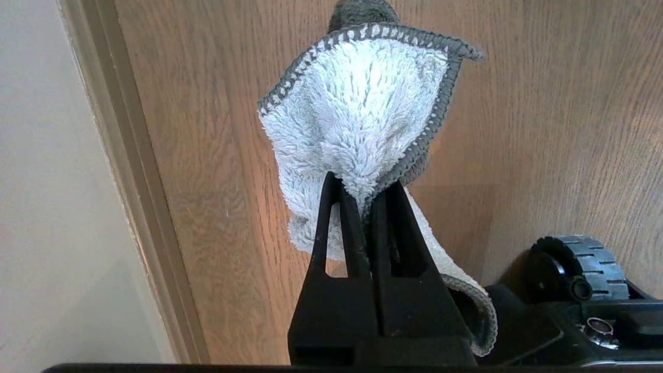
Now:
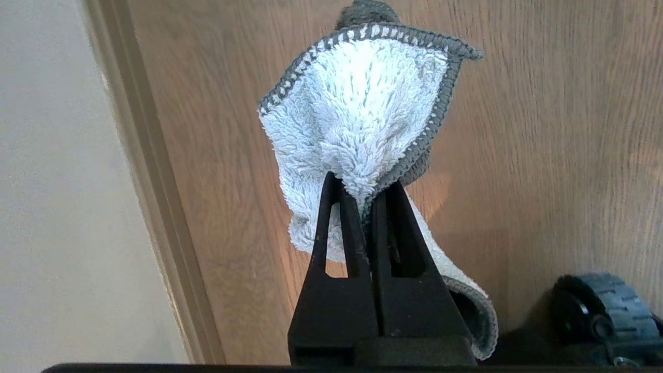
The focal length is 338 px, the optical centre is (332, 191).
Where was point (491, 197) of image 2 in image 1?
[484, 151]
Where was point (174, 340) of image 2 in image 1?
[136, 272]
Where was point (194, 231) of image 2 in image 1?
[162, 161]
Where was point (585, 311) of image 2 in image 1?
[562, 271]
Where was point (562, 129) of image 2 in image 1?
[570, 83]
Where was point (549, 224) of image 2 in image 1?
[538, 184]
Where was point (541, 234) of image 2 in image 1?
[528, 194]
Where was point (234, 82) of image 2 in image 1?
out of view
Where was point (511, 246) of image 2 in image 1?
[497, 204]
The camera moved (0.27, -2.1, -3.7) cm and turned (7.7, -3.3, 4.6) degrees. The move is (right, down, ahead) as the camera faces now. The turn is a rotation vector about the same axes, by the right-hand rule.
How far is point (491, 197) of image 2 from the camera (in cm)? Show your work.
Match in image 1: (484, 151)
Lens distortion: small
Without the rotation = (484, 151) rotated by (-7.7, 3.3, -4.6) degrees = (505, 183)
Parallax in x = 505 - 491 = 14 px
Pixels from centre = 505 - 332 = 173 px
Depth = (focal length * move right - pixels from centre * move ahead) / parallax = (338 * 0.27 - 173 * (-3.7)) / 14 = (91.26 - (-640.1)) / 14 = 731.36 / 14 = 52.2 cm
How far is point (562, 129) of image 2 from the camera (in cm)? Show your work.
Match in image 1: (570, 83)
Lens distortion: small
Without the rotation = (570, 83) rotated by (-7.7, 3.3, -4.6) degrees = (583, 109)
Parallax in x = 583 - 562 = 21 px
Pixels from centre = 583 - 332 = 251 px
Depth = (focal length * move right - pixels from centre * move ahead) / parallax = (338 * 0.27 - 251 * (-3.7)) / 21 = (91.26 - (-928.7)) / 21 = 1019.96 / 21 = 48.6 cm
